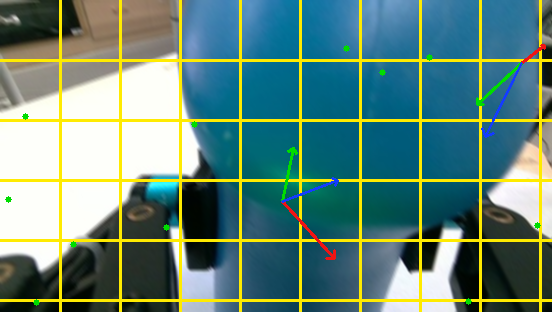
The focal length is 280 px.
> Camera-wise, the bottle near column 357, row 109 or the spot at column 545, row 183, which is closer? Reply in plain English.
Going with the bottle near column 357, row 109.
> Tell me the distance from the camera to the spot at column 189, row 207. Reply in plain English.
Maybe 7.0 centimetres.
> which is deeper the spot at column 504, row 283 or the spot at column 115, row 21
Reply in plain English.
It's the spot at column 115, row 21.
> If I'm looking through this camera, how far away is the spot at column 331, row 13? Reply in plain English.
4.0 centimetres from the camera.
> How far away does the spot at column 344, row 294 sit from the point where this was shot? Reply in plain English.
Its depth is about 7.2 centimetres.
